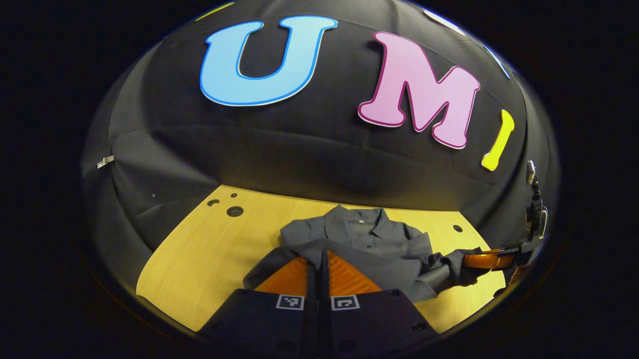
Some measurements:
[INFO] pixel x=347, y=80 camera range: 0.261 metres
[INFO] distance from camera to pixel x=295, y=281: 0.087 metres
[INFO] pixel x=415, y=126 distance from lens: 0.309 metres
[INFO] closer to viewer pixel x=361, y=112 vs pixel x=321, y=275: pixel x=321, y=275
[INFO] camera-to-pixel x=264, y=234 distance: 0.355 metres
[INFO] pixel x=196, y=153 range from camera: 0.393 metres
